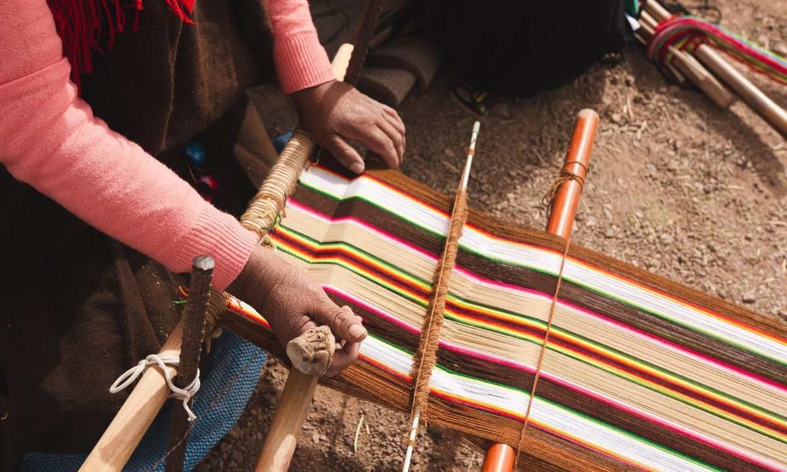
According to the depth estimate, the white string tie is ninety-three centimetres from the camera.
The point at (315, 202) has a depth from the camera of one hundred sixteen centimetres.
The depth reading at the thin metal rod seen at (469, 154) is one hundred nineteen centimetres.
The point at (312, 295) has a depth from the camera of one hundred one centimetres.
